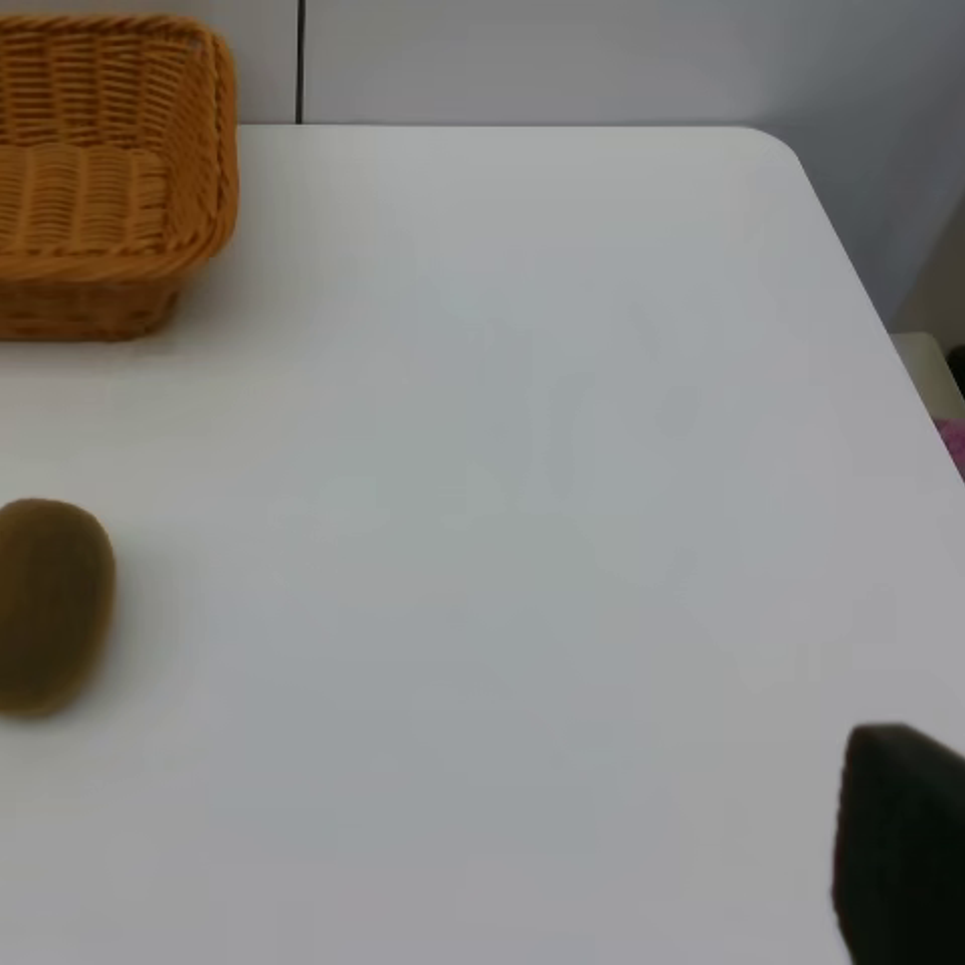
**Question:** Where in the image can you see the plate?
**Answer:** not in view

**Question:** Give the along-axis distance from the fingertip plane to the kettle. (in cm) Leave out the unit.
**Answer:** no kettle visible

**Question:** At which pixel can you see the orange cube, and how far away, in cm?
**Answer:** not in view

